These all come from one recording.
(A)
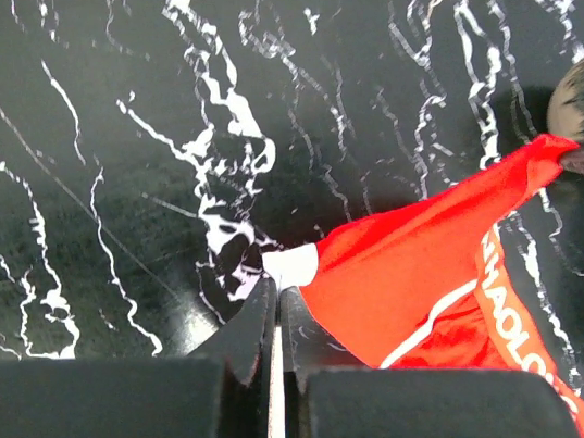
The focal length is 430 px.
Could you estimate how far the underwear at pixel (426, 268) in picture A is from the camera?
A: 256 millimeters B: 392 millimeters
A
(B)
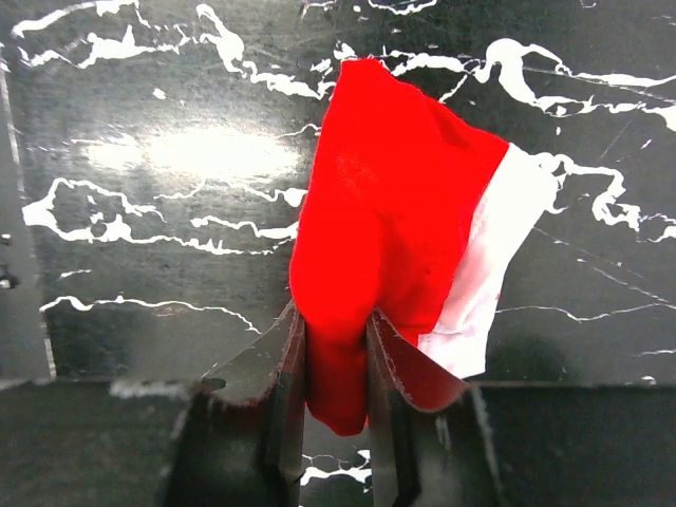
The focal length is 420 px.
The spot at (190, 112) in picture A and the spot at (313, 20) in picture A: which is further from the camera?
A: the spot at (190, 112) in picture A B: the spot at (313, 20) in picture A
B
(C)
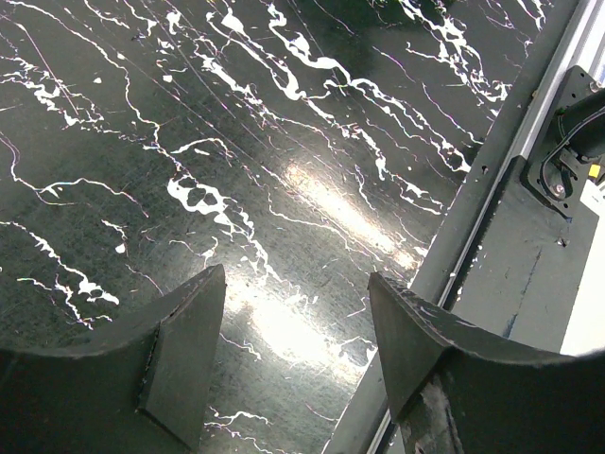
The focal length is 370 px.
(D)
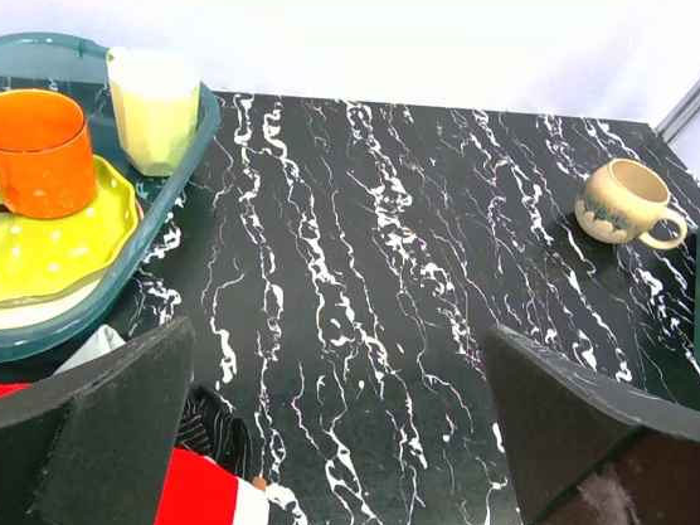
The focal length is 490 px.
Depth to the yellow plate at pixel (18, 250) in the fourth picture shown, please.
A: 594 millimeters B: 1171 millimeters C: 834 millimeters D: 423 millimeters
D
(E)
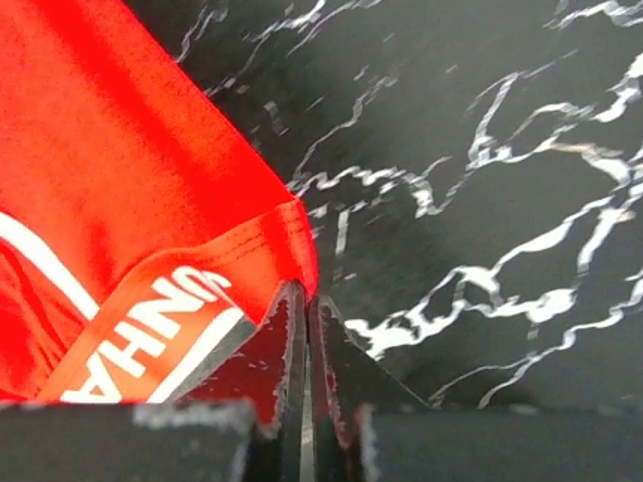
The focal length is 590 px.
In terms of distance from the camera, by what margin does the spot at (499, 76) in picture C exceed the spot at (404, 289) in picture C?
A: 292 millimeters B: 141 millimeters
A
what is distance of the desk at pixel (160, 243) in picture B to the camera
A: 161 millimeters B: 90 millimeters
A
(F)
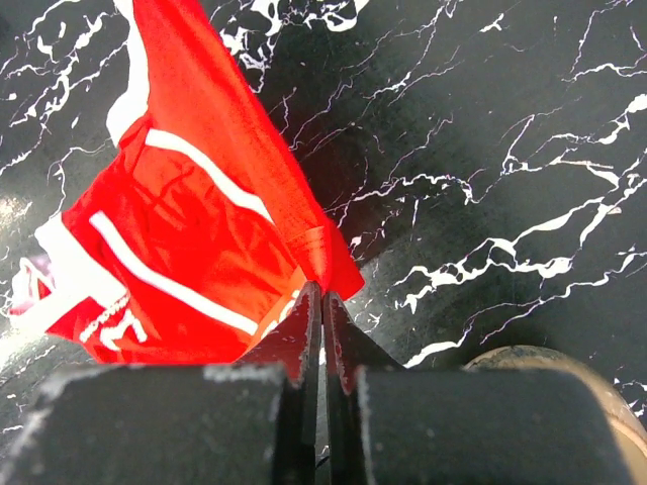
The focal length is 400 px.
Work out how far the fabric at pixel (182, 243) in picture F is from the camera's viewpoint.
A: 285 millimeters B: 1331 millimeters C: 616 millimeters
A
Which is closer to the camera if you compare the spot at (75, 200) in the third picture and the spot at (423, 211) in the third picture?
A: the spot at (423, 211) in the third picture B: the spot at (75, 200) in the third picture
B
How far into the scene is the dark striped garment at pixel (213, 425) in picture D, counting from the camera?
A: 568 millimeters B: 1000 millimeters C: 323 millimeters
C
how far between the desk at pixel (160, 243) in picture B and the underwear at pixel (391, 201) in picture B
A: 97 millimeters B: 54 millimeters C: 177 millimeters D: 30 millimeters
A
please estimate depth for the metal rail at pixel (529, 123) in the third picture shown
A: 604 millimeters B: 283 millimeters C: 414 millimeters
C
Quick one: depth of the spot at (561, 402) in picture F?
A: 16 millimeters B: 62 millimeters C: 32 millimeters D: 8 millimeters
C
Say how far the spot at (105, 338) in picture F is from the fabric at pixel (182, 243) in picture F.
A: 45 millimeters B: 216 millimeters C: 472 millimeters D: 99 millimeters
D
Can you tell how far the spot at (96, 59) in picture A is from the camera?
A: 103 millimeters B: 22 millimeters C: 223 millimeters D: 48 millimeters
C
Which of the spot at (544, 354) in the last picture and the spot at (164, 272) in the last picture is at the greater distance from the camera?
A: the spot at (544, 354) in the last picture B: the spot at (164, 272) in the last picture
B
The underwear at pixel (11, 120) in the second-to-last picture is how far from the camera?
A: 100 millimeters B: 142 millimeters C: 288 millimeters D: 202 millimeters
D
